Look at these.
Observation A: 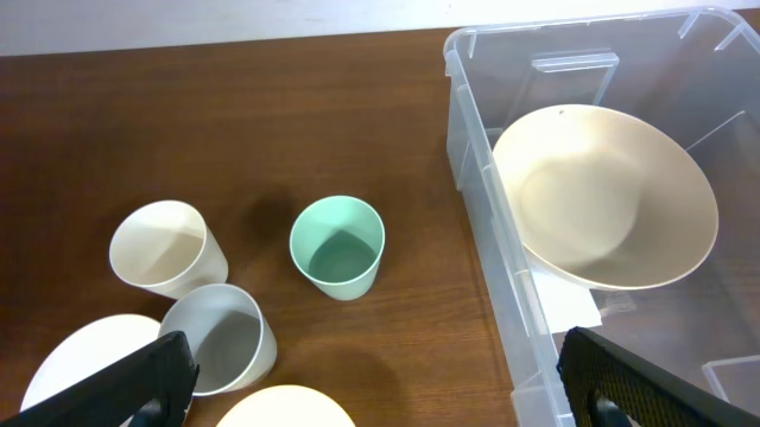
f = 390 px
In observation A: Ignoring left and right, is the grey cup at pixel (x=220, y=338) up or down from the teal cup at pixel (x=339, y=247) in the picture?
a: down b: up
a: down
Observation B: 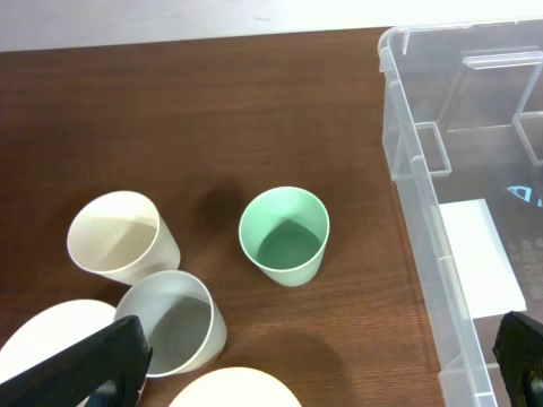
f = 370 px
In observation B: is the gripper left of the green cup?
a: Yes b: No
b: No
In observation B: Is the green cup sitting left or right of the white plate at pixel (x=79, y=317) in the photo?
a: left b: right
b: right
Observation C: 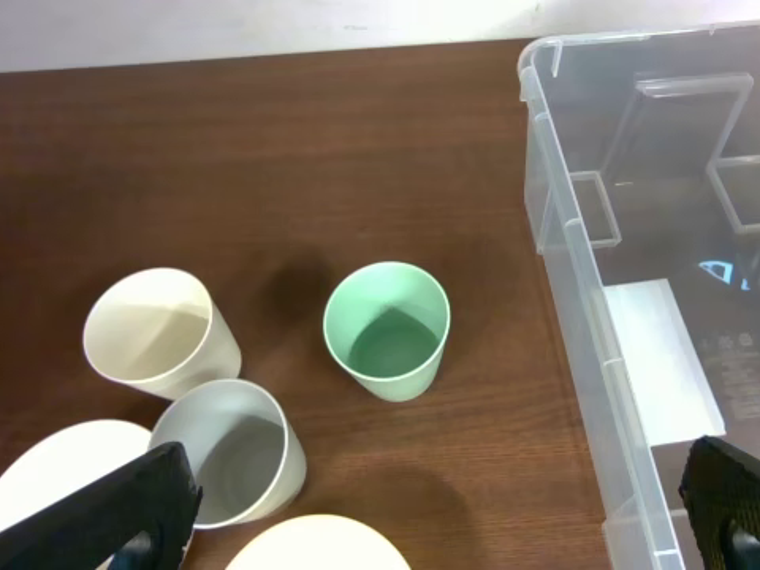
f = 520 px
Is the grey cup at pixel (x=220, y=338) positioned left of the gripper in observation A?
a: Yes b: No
a: Yes
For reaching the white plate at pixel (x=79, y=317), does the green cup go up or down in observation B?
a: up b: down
b: down
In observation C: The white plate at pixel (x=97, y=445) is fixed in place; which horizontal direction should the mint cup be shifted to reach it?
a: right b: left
b: left
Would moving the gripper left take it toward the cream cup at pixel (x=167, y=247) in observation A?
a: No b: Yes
b: Yes
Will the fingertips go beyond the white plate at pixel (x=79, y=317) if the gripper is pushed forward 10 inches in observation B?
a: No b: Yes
b: Yes
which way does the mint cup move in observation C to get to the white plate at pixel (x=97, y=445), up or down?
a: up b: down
b: down
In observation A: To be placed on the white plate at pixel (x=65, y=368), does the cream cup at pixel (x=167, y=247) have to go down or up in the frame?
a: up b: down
b: down
